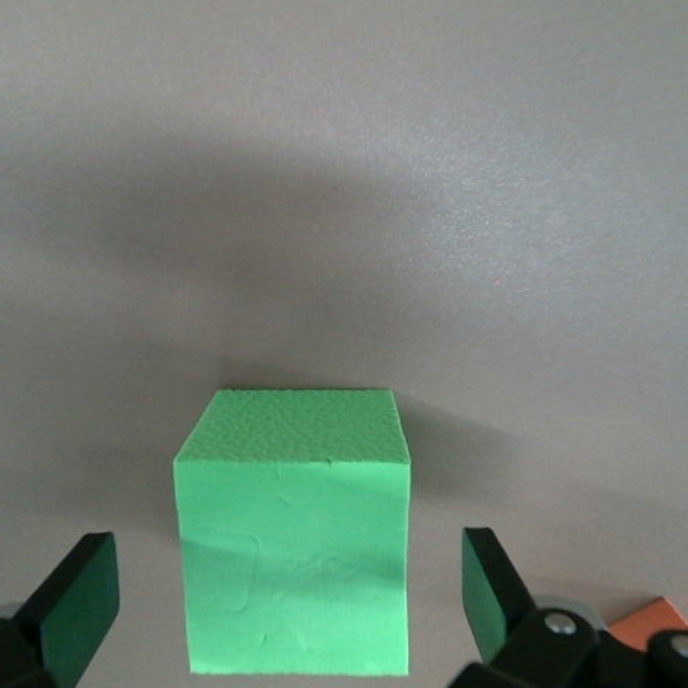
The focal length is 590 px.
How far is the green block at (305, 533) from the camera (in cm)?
14.8
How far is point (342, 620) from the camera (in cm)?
15.2
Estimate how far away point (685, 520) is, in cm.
20.5
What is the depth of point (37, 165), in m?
0.18
